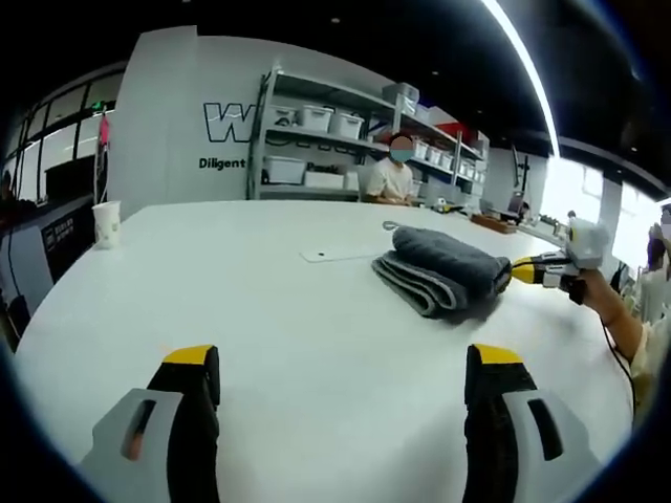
**Question:** Compute the depth of point (x=471, y=180) in camera coordinates. Answer in a sentence.
**Answer:** Point (x=471, y=180) is at a depth of 3.73 meters.

**Question:** Please estimate how far point (x=231, y=405) lies from point (x=471, y=180). Tell me briefly.
**Answer:** Straight-line distance, point (x=231, y=405) to point (x=471, y=180): 4.76 meters.

**Question:** distance from camera to point (x=231, y=405)? Answer in a sentence.
**Answer:** The camera's distance to point (x=231, y=405) comes out to 0.11 meters.

**Question:** For this image, is the camera closer to point (x=345, y=156) or not, when compared with point (x=399, y=202)?
**Answer:** no

**Question:** In this picture, how far from the camera is point (x=244, y=286)? Answer in a sentence.
**Answer:** Point (x=244, y=286) has a depth from the camera of 0.25 meters.

**Question:** Estimate depth: point (x=175, y=144). Answer in a sentence.
**Answer:** In this image, the depth of point (x=175, y=144) is roughly 1.65 meters.

**Question:** How far away does point (x=177, y=172) sit from the point where this was shot? Answer in a sentence.
**Answer:** From the lens, point (x=177, y=172) is about 1.78 meters away.

**Question:** How far is it from point (x=399, y=202) over to point (x=244, y=286)? Tell me briefly.
**Answer:** Straight-line distance, point (x=399, y=202) to point (x=244, y=286): 1.77 meters.

